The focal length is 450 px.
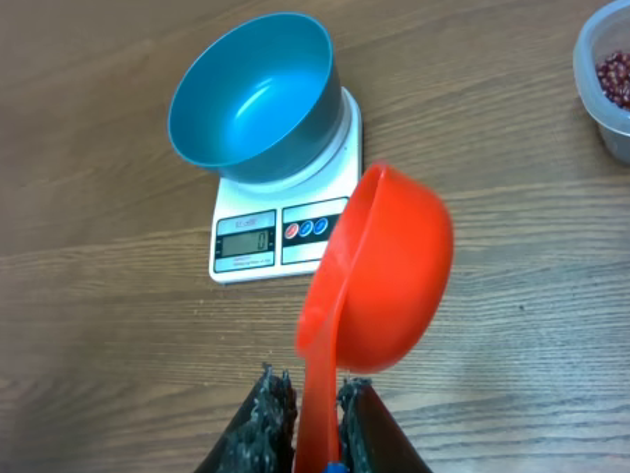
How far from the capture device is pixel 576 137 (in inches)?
14.13

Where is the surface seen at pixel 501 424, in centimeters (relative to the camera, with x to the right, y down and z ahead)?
(12.3, 12.5, 29.6)

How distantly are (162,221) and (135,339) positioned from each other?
0.446 feet

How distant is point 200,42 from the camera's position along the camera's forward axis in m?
0.656

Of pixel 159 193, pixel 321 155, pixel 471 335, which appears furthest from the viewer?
pixel 159 193

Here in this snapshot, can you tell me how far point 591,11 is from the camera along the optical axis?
40.3 cm

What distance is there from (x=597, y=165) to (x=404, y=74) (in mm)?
207

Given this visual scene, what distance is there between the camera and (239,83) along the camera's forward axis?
46.5cm

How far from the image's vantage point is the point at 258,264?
418mm

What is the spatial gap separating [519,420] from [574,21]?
35.2 centimetres

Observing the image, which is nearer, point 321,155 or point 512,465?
point 512,465

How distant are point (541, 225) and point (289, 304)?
0.217 meters

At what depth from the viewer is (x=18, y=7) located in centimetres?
70.6

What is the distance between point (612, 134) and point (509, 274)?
0.386 feet

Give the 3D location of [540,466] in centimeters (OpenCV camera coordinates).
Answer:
(14.1, 14.4, 27.8)

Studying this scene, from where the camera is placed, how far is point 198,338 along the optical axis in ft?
1.414

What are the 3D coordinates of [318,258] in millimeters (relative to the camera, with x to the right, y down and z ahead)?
(3, 19, 393)

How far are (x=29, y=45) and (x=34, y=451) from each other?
2.153ft

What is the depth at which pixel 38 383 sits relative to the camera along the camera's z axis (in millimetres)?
495

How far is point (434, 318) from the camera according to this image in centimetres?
34.5

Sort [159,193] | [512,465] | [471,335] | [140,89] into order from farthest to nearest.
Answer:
[140,89] → [159,193] → [471,335] → [512,465]

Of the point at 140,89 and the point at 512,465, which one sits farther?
the point at 140,89

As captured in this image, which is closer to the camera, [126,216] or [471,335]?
[471,335]
